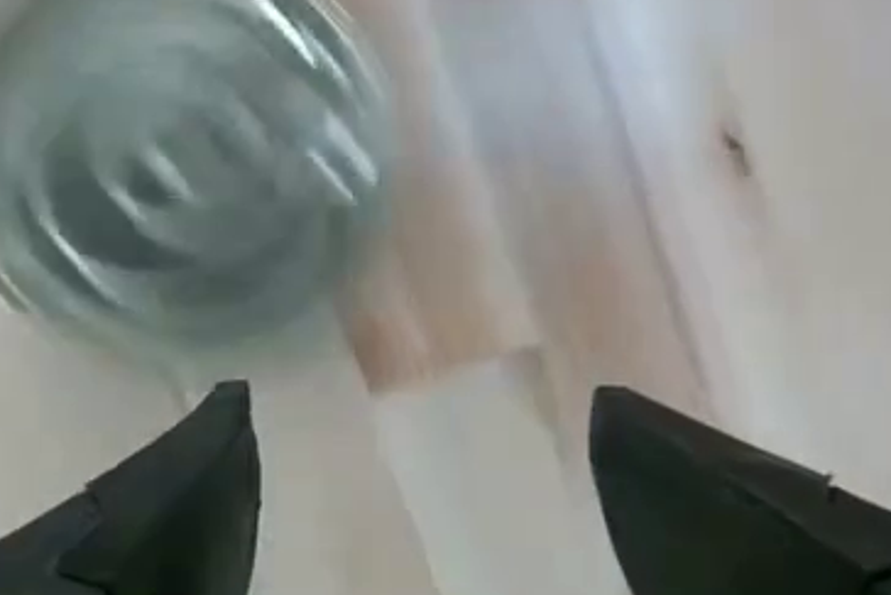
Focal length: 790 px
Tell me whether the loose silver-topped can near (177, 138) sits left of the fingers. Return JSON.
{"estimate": true}
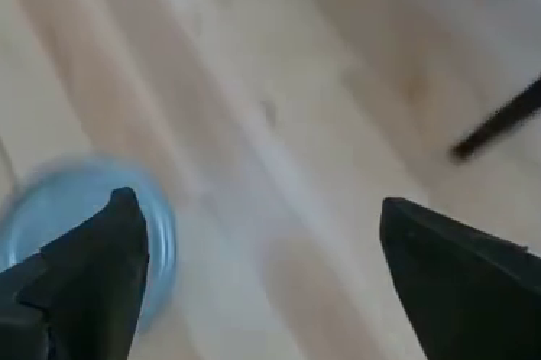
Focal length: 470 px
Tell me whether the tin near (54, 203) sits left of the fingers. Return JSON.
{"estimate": true}
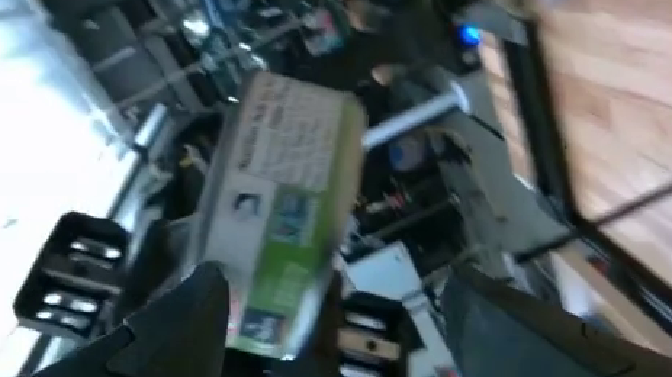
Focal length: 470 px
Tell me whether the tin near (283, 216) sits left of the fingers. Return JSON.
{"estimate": true}
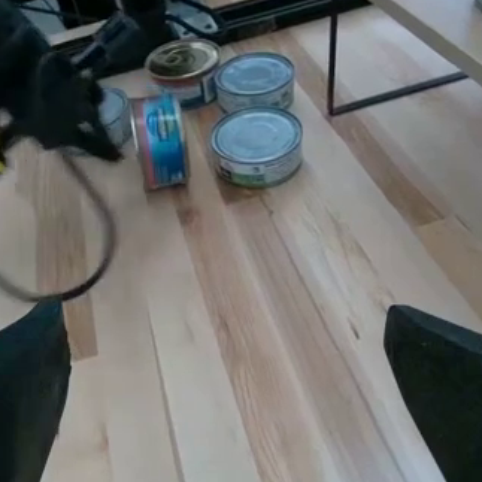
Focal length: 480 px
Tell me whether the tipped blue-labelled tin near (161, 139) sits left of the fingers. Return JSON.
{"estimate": true}
